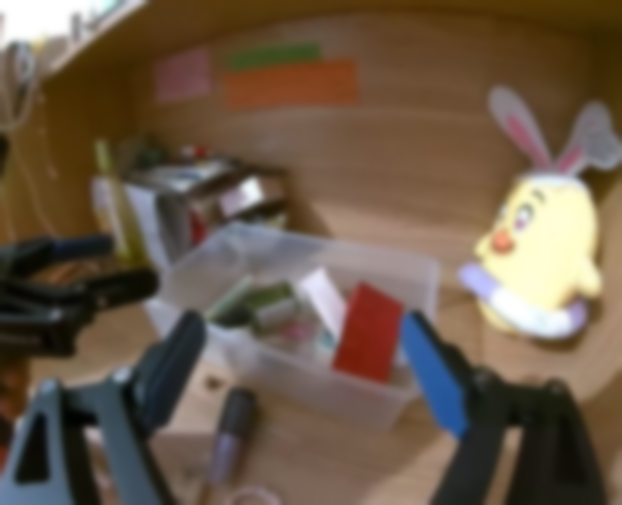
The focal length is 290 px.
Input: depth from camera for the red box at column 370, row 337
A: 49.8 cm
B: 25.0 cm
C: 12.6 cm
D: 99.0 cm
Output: B
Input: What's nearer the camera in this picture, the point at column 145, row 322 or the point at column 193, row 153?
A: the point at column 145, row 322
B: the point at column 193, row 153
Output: A
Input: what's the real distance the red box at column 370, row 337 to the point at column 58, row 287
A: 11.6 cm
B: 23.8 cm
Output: B
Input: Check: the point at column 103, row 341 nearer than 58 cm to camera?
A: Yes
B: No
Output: A
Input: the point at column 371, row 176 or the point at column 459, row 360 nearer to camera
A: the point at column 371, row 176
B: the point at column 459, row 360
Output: B
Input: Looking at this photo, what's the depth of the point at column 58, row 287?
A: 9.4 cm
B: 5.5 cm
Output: A
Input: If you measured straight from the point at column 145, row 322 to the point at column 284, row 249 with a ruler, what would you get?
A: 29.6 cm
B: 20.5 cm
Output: B
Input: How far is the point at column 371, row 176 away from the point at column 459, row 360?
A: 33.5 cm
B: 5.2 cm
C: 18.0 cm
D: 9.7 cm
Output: A
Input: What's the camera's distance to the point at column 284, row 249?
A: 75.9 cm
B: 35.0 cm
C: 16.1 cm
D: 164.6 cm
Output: B
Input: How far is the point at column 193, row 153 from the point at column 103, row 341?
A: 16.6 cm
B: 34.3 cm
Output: B
